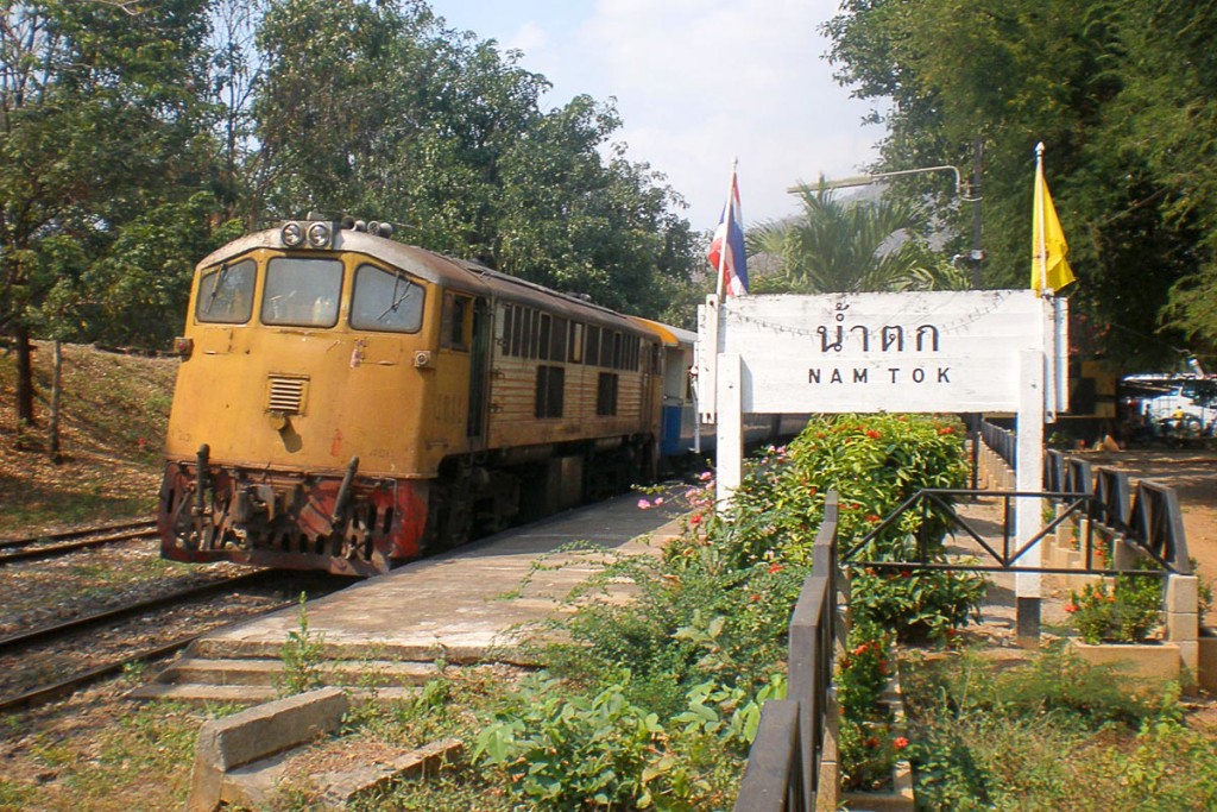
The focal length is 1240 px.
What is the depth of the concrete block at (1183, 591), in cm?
737.9
